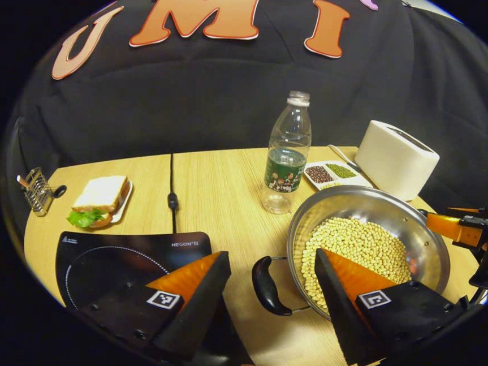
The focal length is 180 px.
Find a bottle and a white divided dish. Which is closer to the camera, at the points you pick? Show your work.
Bottle: pixel (289, 143), depth ≈ 19.9 cm
White divided dish: pixel (357, 180), depth ≈ 38.7 cm
Depths: 19.9 < 38.7
Answer: bottle
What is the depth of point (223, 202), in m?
0.300
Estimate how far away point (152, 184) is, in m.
0.303
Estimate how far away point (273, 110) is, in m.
0.515
